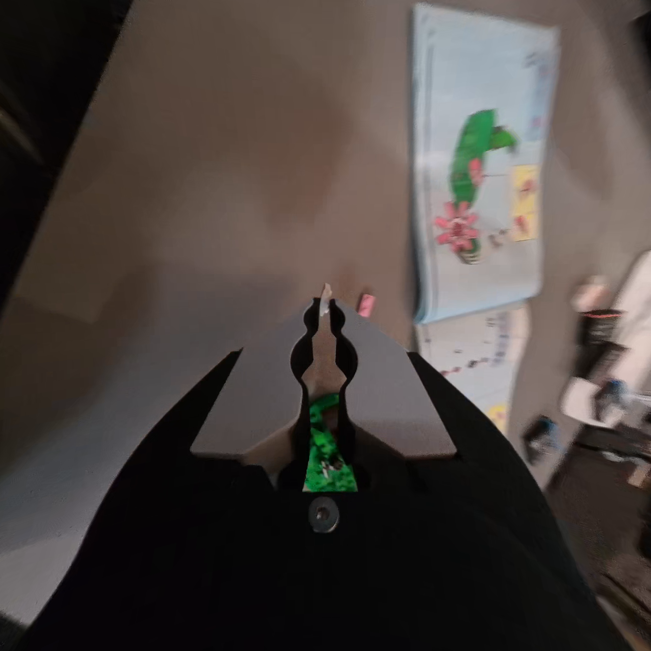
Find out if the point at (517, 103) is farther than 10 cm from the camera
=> Yes.
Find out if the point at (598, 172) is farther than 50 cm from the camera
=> No.
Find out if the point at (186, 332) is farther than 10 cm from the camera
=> Yes.
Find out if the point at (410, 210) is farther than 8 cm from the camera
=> Yes.
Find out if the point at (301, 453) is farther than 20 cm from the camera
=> No.
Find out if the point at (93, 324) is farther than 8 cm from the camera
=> Yes.
